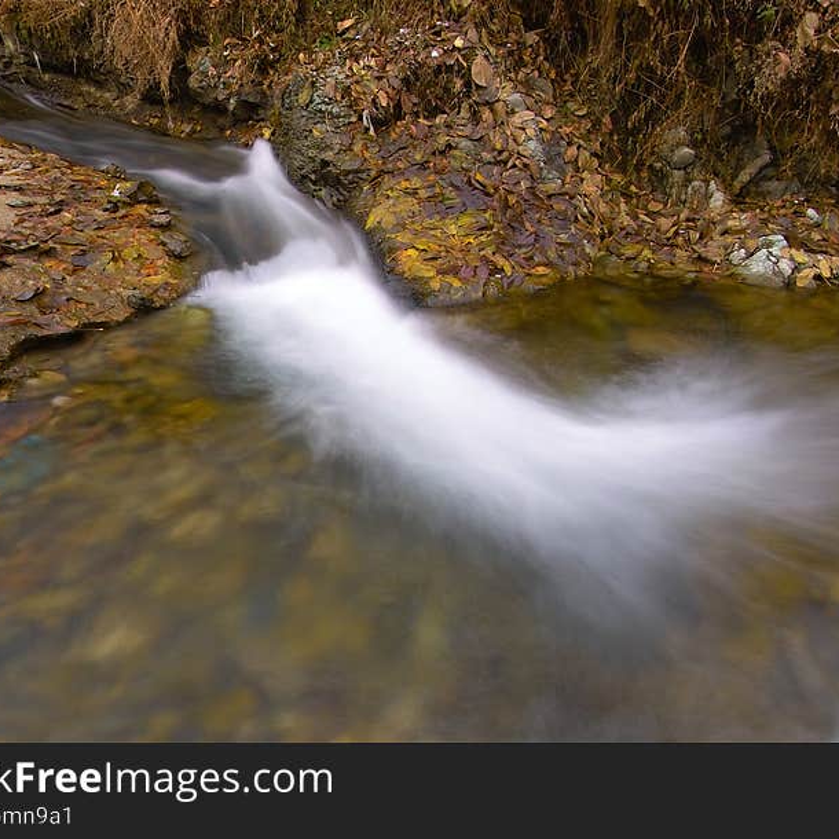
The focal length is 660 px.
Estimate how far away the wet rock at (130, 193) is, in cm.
553.5
